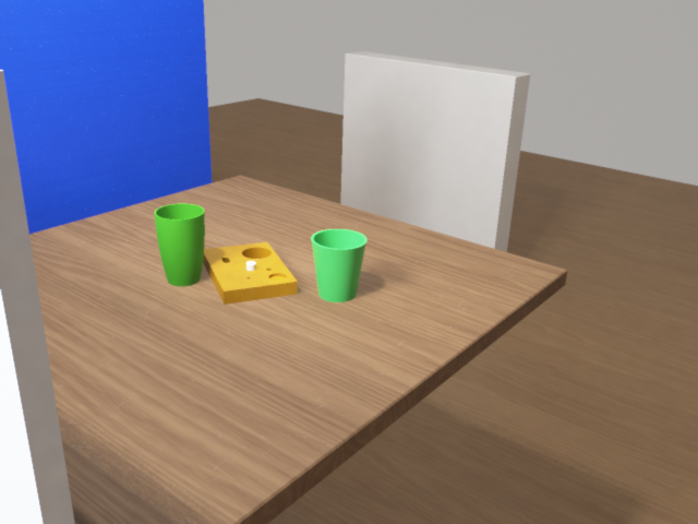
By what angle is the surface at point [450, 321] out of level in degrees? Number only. 0
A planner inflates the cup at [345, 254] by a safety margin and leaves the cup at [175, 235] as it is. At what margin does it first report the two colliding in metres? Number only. 0.160
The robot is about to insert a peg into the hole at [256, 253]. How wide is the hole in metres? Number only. 0.047
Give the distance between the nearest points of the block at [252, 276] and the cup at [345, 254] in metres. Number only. 0.028
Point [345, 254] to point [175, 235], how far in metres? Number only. 0.244
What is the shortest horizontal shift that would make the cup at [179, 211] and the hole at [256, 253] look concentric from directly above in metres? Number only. 0.119
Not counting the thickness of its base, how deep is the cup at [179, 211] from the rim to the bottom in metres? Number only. 0.101
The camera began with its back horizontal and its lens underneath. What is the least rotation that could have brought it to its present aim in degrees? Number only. 67
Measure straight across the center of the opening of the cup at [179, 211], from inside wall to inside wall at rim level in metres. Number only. 0.067
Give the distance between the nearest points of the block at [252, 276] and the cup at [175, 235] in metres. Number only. 0.011
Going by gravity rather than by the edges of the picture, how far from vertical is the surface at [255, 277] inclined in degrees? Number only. 90
